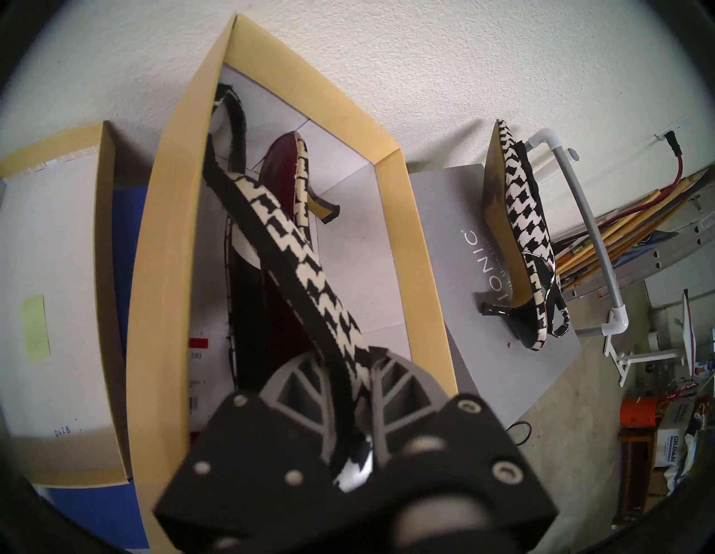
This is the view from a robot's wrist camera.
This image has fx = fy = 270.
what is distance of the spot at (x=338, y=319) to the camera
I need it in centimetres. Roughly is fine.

Around 10 cm.

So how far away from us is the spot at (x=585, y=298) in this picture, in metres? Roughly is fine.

2.09 m or so.

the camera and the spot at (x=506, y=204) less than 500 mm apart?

yep

